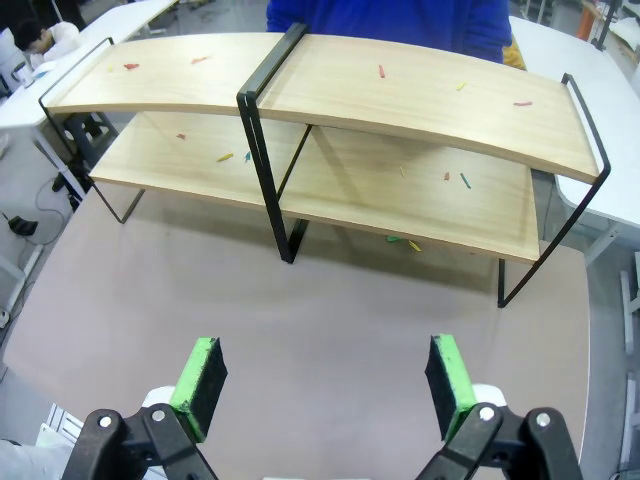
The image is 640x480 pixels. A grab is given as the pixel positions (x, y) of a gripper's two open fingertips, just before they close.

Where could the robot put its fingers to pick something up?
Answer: [[249, 70], [299, 63]]

